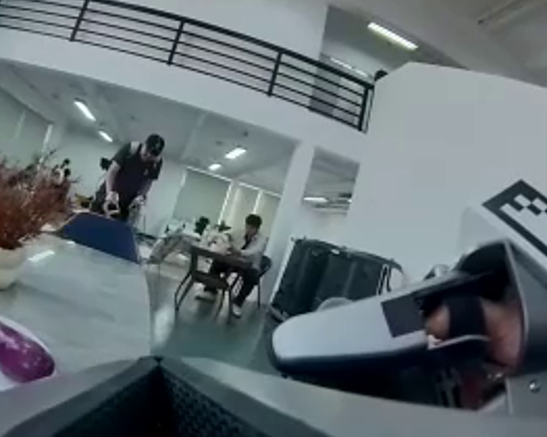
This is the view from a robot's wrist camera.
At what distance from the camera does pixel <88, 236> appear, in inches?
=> Roughly 76.8 in
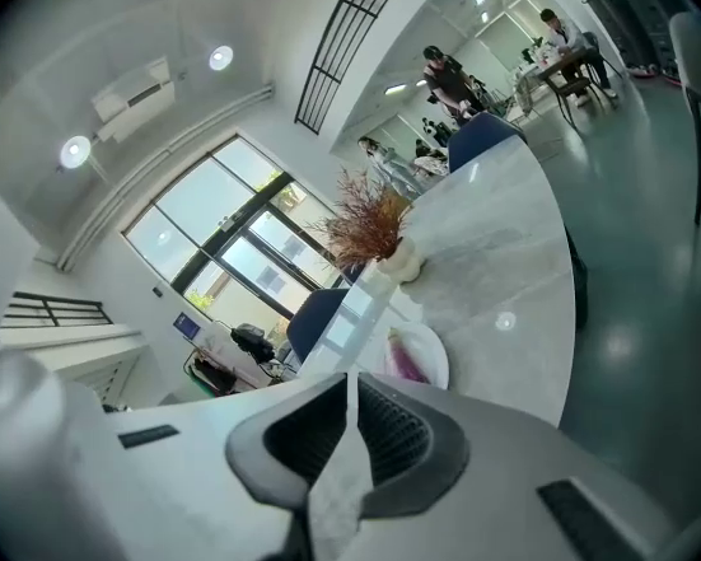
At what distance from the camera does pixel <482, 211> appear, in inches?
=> Roughly 22.9 in
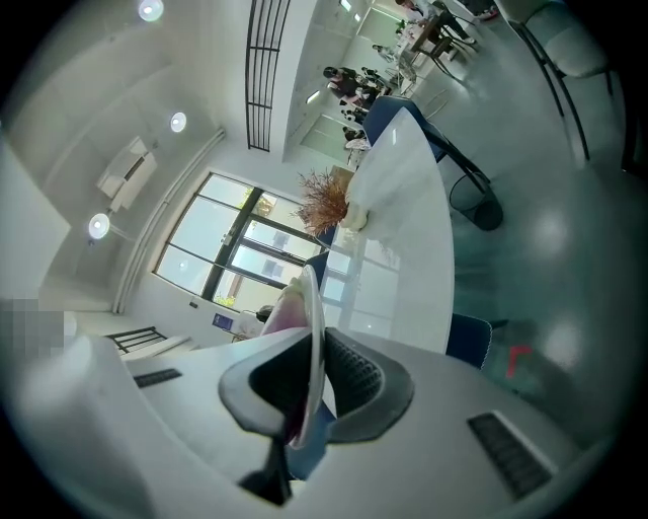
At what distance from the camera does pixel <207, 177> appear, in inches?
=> Roughly 273.8 in
